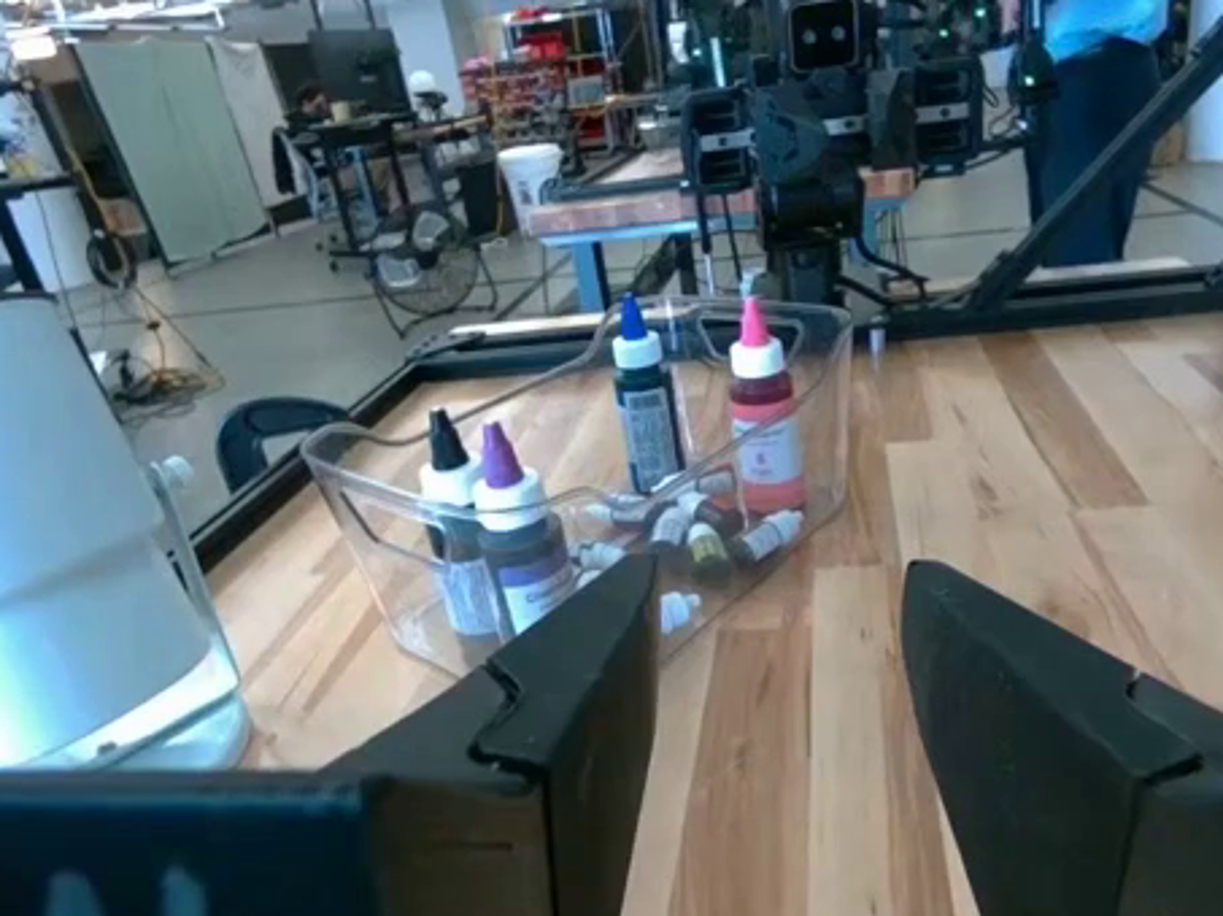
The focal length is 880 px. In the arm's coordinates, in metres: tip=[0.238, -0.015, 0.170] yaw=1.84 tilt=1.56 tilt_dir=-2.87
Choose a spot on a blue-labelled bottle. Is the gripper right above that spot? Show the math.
Blue-labelled bottle: pixel (643, 379)
Where the gripper would land: below the picture
Error right in the picture ≈ -0.066 m
Error up in the picture ≈ 0.394 m
Picture right, in the arm's axes = (cos(yaw), sin(yaw)) = (cos(1.84), sin(1.84)) = (-0.266, 0.964)
Picture up, in the arm's axes = (-sin(yaw), cos(yaw)) = (-0.964, -0.266)
Move = error right * picture right + error up * picture up = -0.066 * (-0.266, 0.964) + 0.394 * (-0.964, -0.266) = (-0.362, -0.168) m
New position = tip + move = (0.238, -0.015) + (-0.362, -0.168) = (-0.124, -0.183) m
Distance to move = sqrt((-0.362)^2 + (-0.168)^2) = 0.399 m
Lined up (within 0.02 m)? 0.399 >= 0.02, so no
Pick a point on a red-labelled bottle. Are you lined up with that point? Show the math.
Red-labelled bottle: pixel (762, 398)
Where the gripper would land: below the picture
Error right in the picture ≈ 0.001 m
Error up in the picture ≈ 0.345 m
Picture right, in the arm's axes = (cos(yaw), sin(yaw)) = (cos(1.84), sin(1.84)) = (-0.266, 0.964)
Picture up, in the arm's axes = (-sin(yaw), cos(yaw)) = (-0.964, -0.266)
Move = error right * picture right + error up * picture up = 0.001 * (-0.266, 0.964) + 0.345 * (-0.964, -0.266) = (-0.333, -0.091) m
New position = tip + move = (0.238, -0.015) + (-0.333, -0.091) = (-0.095, -0.106) m
Distance to move = sqrt((-0.333)^2 + (-0.091)^2) = 0.345 m
Lined up (within 0.02 m)? 0.345 >= 0.02, so no
